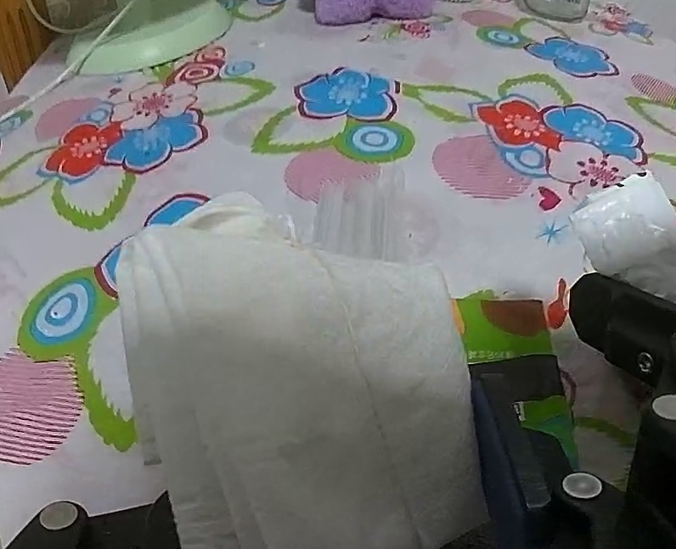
### Measured from the camera, is the spot at (414, 523) farther than the spot at (622, 226)? Reply YES or NO.
NO.

### Measured from the camera, is the spot at (92, 472) farther than the spot at (413, 120)? Reply YES or NO.
NO.

### Measured from the camera, is the spot at (351, 318) farther than the spot at (546, 362)? Reply YES or NO.
NO.

### How far from the camera would you say the spot at (368, 232) is?
Approx. 25.5cm.

### Distance between the spot at (413, 120) and the spot at (92, 472) please
Approx. 27.4cm.

### Compute the norm of the vector from the spot at (368, 232) to the spot at (414, 523).
Approx. 18.4cm.

